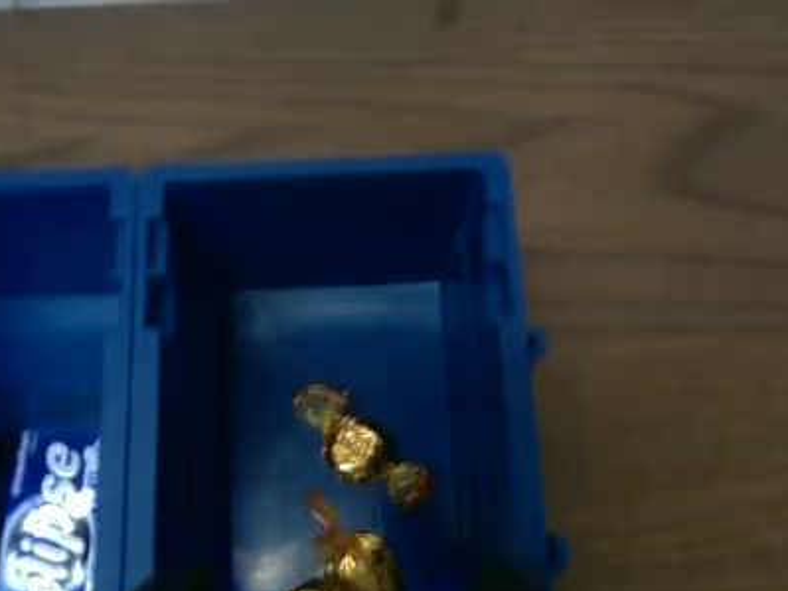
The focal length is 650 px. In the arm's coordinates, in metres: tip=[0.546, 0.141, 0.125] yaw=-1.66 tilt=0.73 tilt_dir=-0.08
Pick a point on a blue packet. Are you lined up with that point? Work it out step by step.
Blue packet: at (20, 544)
Spot straight below the gripper: (355, 537)
Error right in the image ≈ -0.102 m
Error up in the image ≈ -0.005 m
Image right, in the arm's axes = (cos(yaw), sin(yaw)) = (cos(-1.66), sin(-1.66)) = (-0.089, -0.996)
Image up, in the arm's axes = (-sin(yaw), cos(yaw)) = (0.996, -0.089)
Move = error right * image right + error up * image up = -0.102 * (-0.089, -0.996) + (-0.005) * (0.996, -0.089) = (0.004, 0.102) m
New position = tip + move = (0.546, 0.141) + (0.004, 0.102) = (0.550, 0.243) m
Length of the move = sqrt(0.004^2 + 0.102^2) = 0.102 m
Lined up (within 0.02 m)? 0.102 >= 0.02, so no
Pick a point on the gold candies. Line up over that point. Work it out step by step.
Gold candies: at (354, 453)
Spot straight below the gripper: (355, 537)
Error right in the image ≈ -0.001 m
Error up in the image ≈ 0.028 m
Image right, in the arm's axes = (cos(yaw), sin(yaw)) = (cos(-1.66), sin(-1.66)) = (-0.089, -0.996)
Image up, in the arm's axes = (-sin(yaw), cos(yaw)) = (0.996, -0.089)
Move = error right * image right + error up * image up = -0.001 * (-0.089, -0.996) + 0.028 * (0.996, -0.089) = (0.028, -0.001) m
New position = tip + move = (0.546, 0.141) + (0.028, -0.001) = (0.574, 0.140) m
Length of the move = sqrt(0.028^2 + (-0.001)^2) = 0.028 m
Already lined up (within 0.02 m)? 0.028 >= 0.02, so no
